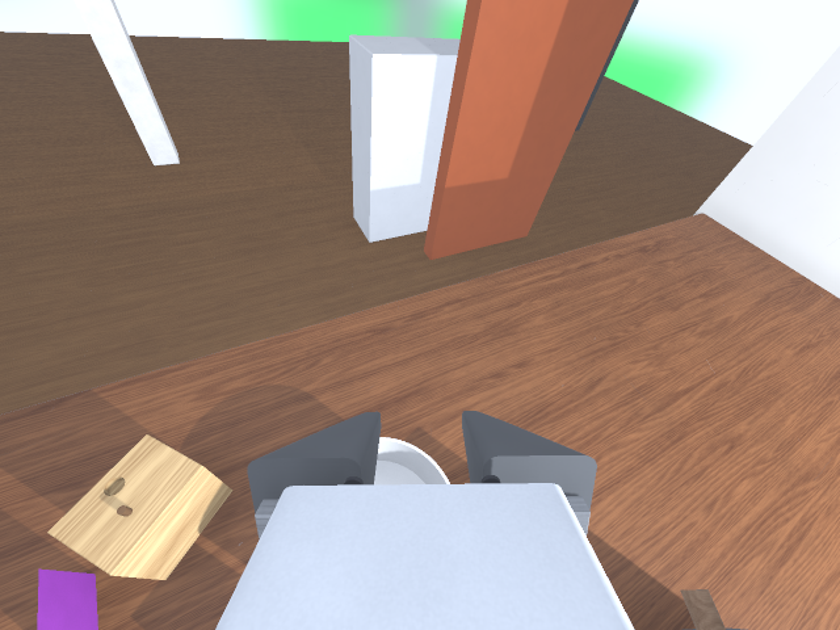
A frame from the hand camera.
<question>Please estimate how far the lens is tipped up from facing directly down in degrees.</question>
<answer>40°</answer>
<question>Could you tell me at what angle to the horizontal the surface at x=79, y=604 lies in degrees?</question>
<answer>90°</answer>
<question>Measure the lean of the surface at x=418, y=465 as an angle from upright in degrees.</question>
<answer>3°</answer>
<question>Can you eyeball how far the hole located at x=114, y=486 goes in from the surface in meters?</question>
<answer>0.007 meters</answer>
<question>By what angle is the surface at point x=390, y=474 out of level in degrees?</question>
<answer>0°</answer>
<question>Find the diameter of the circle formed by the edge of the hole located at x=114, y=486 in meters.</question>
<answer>0.011 meters</answer>
